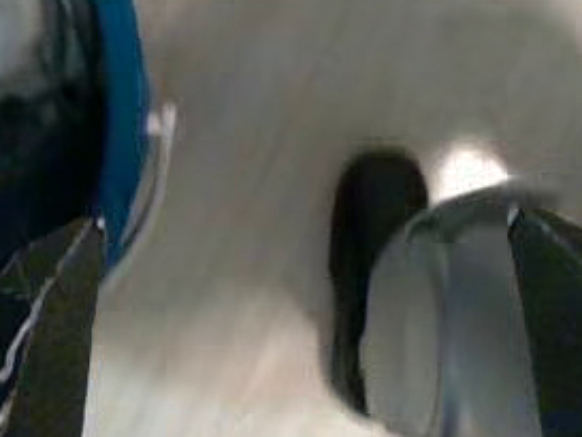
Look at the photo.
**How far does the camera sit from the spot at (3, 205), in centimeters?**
~42.8 cm.

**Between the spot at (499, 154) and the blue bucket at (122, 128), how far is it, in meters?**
~0.377 m.

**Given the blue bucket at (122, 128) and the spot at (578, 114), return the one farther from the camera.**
The spot at (578, 114).

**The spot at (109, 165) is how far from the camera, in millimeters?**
~346 mm.

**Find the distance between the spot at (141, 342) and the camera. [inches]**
~25.6 in.

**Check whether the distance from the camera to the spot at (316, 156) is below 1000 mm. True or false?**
True.

